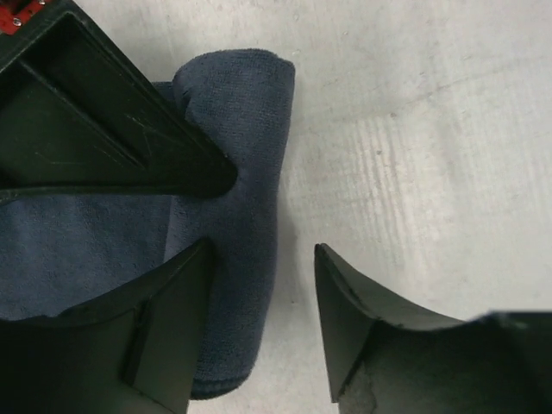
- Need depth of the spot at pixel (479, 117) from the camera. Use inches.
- about 7.0 in
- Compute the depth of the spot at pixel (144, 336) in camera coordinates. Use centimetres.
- about 7.2 cm
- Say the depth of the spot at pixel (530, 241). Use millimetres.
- about 183 mm
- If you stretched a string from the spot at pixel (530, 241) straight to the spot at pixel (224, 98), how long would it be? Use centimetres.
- about 17.7 cm
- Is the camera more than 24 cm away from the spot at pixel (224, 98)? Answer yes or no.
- no
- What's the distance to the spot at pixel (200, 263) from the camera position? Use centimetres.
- about 12.3 cm
